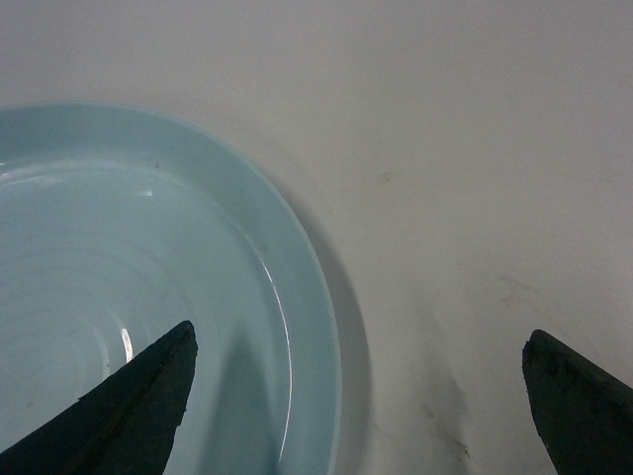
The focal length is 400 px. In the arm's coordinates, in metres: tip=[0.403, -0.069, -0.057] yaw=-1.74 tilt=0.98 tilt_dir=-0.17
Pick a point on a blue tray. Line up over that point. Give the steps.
Blue tray: at (130, 287)
Going straight down, the gripper lands at: (351, 352)
Offset right in the picture: about -0.071 m
Offset up in the picture: about 0.018 m
Picture right, in the arm's axes = (cos(yaw), sin(yaw)) = (cos(-1.74), sin(-1.74)) = (-0.168, -0.986)
Picture up, in the arm's axes = (-sin(yaw), cos(yaw)) = (0.986, -0.168)
Move = offset right * picture right + offset up * picture up = -0.071 * (-0.168, -0.986) + 0.018 * (0.986, -0.168) = (0.030, 0.067) m
New position = tip + move = (0.403, -0.069) + (0.030, 0.067) = (0.433, -0.002) m
Length of the move = sqrt(0.030^2 + 0.067^2) = 0.073 m
Lined up before the move (within 0.02 m)? 0.073 >= 0.02, so no
